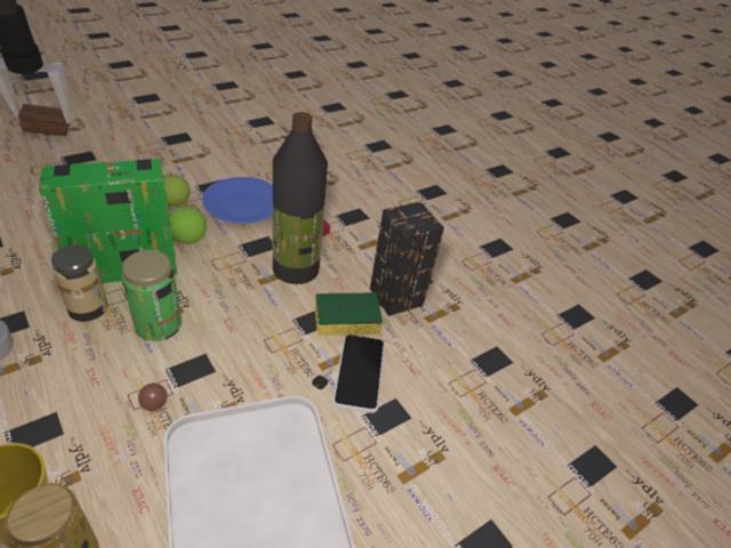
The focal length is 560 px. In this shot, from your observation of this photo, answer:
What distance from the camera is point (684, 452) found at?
860 millimetres

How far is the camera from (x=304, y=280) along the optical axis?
102.6 centimetres

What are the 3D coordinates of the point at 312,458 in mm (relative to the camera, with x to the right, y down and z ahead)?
(-73, 255, 780)

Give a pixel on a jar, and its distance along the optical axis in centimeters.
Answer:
[152,295], 82.4 centimeters

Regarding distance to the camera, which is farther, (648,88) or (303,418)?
(648,88)

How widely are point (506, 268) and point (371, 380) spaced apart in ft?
1.340

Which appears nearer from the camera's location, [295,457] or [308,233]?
[295,457]

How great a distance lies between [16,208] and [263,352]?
1.968 ft

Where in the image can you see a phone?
(359, 373)

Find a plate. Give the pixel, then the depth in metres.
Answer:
[239, 200], 1.186 metres

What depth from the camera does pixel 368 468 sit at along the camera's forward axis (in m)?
0.782

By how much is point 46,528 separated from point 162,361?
0.331m

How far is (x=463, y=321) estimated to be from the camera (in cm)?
100.9

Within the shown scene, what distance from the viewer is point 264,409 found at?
82.8 centimetres

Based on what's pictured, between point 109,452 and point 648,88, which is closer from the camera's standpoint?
point 109,452

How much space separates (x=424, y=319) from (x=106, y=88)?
1.076 meters

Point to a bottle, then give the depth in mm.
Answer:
(298, 203), 905 mm

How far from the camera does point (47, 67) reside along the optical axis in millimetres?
1079

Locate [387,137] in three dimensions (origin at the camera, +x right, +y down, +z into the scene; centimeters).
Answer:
(5.8, -35.3, 145.8)

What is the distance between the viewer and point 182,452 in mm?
765

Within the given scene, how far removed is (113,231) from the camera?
911 mm
